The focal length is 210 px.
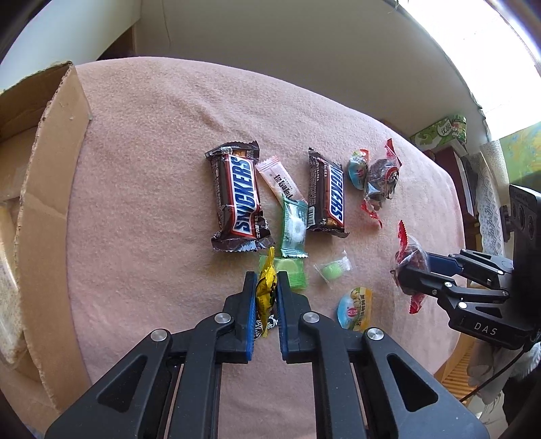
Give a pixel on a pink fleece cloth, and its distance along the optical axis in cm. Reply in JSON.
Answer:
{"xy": [162, 141], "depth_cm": 13.5}

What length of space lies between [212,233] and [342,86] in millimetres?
722

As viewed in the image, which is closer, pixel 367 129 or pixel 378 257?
pixel 378 257

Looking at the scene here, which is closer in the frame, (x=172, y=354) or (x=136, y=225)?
(x=172, y=354)

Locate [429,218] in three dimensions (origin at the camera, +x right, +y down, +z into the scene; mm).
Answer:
(247, -9, 244)

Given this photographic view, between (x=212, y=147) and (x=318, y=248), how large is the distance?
0.12 meters

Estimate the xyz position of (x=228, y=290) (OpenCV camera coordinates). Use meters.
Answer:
(-0.026, 0.045, 0.134)

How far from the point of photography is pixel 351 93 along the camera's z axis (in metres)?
0.60

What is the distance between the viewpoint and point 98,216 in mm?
109

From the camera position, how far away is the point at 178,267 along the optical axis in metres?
0.12

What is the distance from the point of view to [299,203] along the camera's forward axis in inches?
6.30

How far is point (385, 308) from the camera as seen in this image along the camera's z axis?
17.9cm

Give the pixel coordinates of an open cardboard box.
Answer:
(51, 162)

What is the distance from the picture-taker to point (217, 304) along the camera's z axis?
129mm

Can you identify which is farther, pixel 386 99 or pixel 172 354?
pixel 386 99

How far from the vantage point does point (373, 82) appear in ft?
1.72

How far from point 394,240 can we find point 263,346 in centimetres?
17.7

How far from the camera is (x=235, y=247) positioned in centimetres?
12.8

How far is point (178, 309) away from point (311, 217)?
4.65 inches

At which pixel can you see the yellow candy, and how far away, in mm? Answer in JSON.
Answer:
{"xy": [265, 290], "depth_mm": 108}
